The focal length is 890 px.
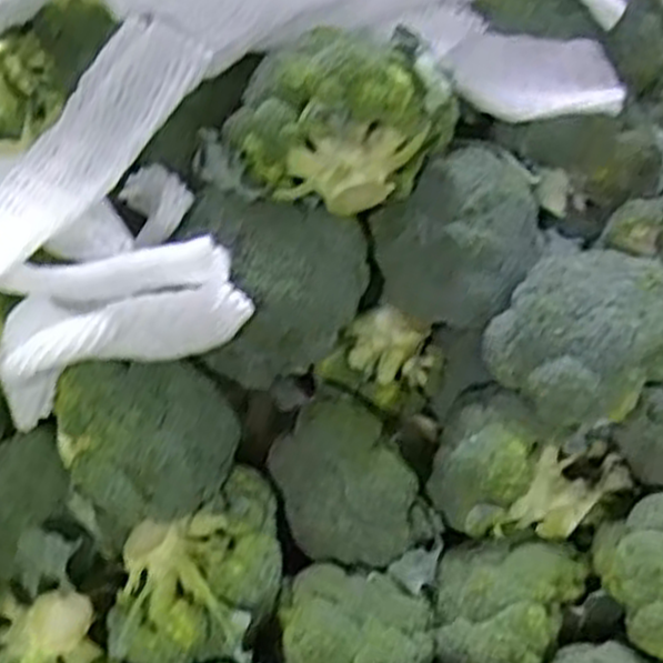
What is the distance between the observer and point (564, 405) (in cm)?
53.1

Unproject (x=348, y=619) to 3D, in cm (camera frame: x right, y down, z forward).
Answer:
(1.0, 17.3, 53.0)

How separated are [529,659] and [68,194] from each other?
37.6cm

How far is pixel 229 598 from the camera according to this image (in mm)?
519

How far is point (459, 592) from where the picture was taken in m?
0.552

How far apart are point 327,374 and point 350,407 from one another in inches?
1.70

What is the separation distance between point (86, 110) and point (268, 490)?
255 mm

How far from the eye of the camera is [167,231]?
1.775 ft

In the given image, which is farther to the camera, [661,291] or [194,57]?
[661,291]

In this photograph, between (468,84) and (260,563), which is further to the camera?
(468,84)

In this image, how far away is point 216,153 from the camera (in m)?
0.518

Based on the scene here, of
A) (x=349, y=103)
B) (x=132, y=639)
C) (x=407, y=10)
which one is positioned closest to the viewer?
(x=349, y=103)

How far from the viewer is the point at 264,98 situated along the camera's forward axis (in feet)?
1.629

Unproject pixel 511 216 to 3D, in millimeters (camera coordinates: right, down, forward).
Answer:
(112, -72, 562)

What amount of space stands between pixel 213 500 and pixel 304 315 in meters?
0.132

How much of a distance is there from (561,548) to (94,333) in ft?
1.039

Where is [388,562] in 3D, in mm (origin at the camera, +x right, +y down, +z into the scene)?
(36, 147, 560)

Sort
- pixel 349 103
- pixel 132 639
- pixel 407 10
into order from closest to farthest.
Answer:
pixel 349 103 < pixel 132 639 < pixel 407 10

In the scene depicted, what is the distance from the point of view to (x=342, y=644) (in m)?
0.511

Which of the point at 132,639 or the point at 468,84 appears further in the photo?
the point at 468,84

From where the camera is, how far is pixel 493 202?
559 millimetres

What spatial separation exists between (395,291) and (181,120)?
0.595ft

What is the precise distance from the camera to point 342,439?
55.8 cm
